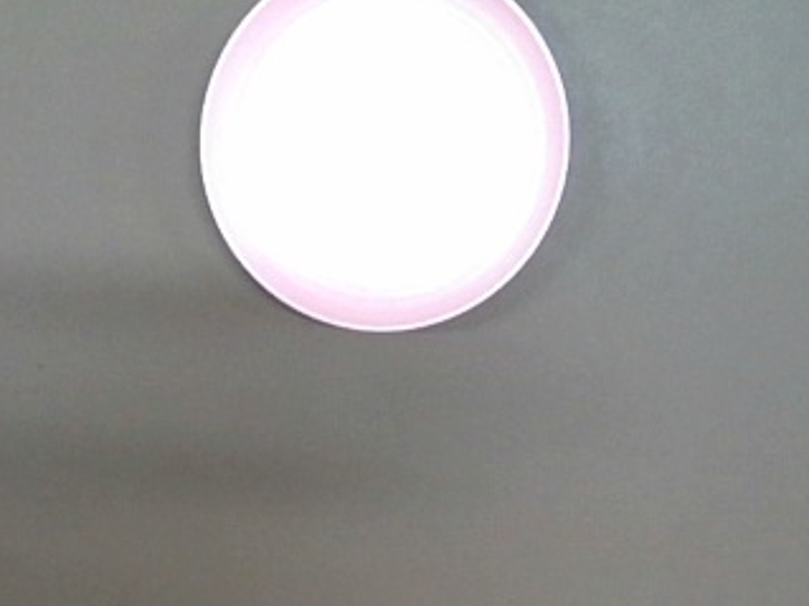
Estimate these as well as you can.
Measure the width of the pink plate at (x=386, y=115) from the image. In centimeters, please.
19.7 centimeters
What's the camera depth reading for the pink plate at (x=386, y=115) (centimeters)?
53.3 centimeters
